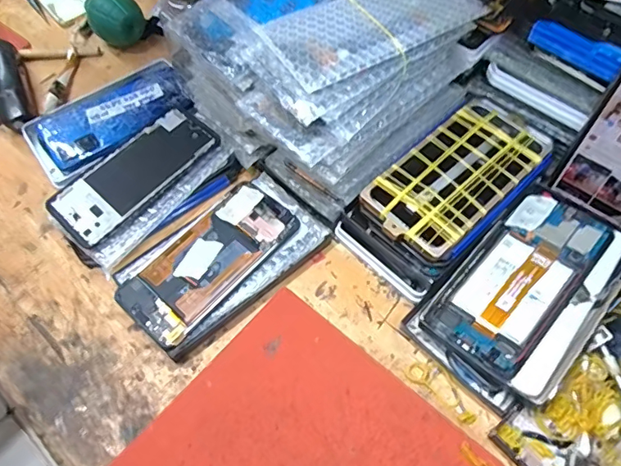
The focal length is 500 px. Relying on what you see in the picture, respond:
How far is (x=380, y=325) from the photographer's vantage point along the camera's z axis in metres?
0.418

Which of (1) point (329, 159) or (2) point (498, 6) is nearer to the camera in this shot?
(1) point (329, 159)

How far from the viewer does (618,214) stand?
438mm

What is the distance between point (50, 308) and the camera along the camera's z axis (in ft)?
1.368

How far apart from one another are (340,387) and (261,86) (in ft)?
0.811

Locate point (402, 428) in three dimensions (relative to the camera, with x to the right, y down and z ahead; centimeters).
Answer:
(6.5, 14.1, 37.3)

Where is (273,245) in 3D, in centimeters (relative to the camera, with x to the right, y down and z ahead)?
(-3.3, 1.1, 43.2)

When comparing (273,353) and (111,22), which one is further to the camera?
(111,22)

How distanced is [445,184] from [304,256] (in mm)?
134

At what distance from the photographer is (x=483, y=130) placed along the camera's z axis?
458mm

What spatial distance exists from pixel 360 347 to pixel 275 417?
0.279ft

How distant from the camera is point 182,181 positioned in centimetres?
45.6

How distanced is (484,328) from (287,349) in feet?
0.492

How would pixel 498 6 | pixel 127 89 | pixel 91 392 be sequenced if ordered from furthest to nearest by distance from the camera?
pixel 127 89
pixel 498 6
pixel 91 392

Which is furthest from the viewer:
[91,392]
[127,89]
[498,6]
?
[127,89]

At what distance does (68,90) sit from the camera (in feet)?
1.774

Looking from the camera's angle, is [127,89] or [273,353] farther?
[127,89]

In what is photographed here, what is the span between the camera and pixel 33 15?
1.992ft

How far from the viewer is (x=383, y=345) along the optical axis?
0.409 metres

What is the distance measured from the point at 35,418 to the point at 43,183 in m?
0.227

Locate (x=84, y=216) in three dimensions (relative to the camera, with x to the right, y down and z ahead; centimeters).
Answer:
(-20.2, -1.5, 43.5)

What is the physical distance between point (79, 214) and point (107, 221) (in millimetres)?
29

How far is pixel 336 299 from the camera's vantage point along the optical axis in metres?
0.430
